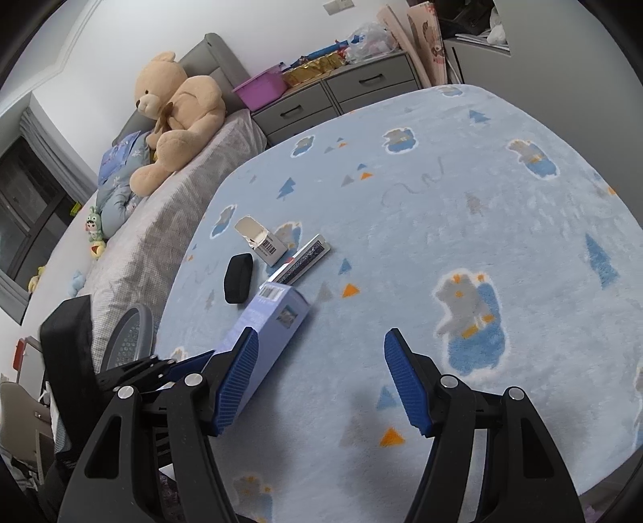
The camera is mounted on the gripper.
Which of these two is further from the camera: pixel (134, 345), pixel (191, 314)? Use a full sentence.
Measured from the camera, the farther of pixel (134, 345) and pixel (191, 314) is pixel (134, 345).
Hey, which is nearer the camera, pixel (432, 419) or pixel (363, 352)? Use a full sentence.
Of pixel (363, 352) and pixel (432, 419), the one nearer the lens is pixel (432, 419).
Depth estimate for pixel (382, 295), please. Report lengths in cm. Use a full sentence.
Pixel (382, 295) sits 20.2 cm from the camera.
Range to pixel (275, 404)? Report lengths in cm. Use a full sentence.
The distance between the lens and pixel (275, 404) is 18.7 cm.
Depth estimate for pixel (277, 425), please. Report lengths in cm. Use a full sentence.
Measured from the camera, pixel (277, 425) is 17.4 cm away.
